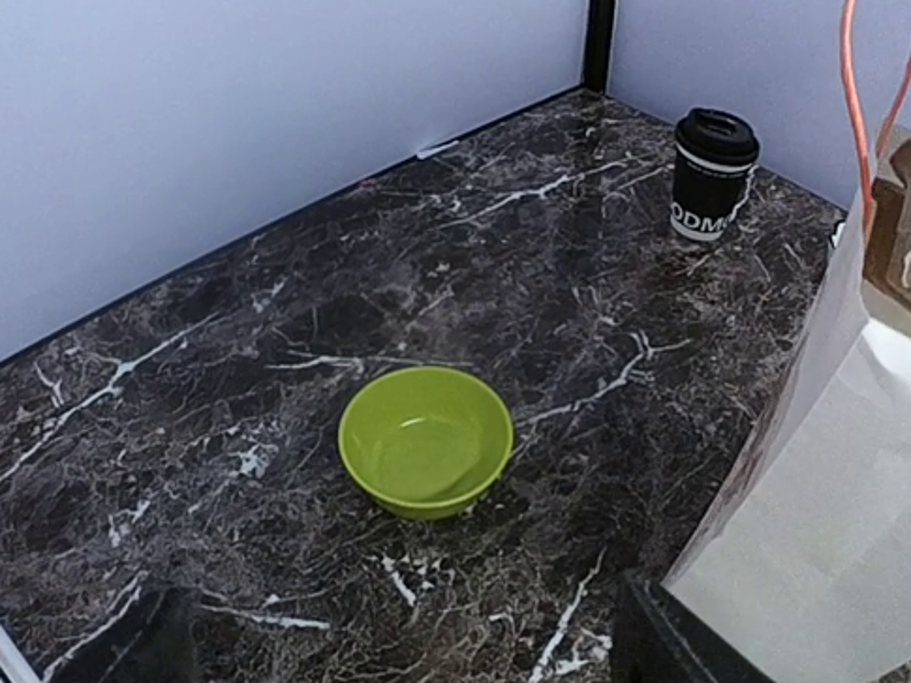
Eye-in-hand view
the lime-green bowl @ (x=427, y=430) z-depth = 0.452m
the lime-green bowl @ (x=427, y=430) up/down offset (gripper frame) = 0.193m down
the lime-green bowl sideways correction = 0.024m to the right
